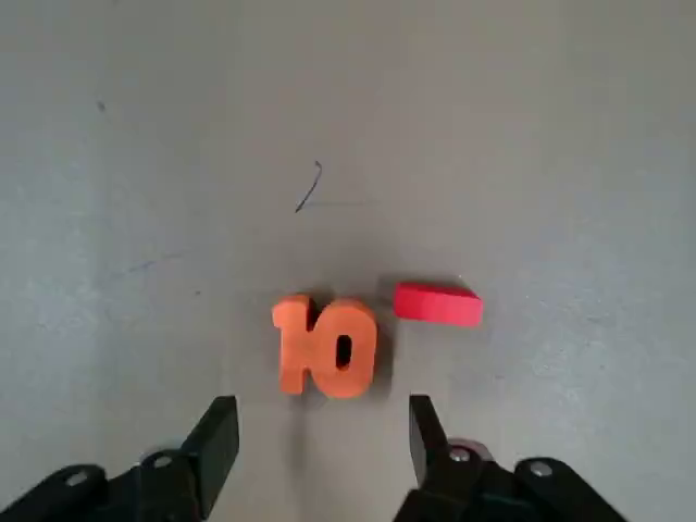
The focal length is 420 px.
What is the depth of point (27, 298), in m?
0.172
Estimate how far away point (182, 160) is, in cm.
16.1
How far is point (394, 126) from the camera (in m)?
0.155
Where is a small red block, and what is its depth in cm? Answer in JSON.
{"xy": [438, 307], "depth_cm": 15.4}
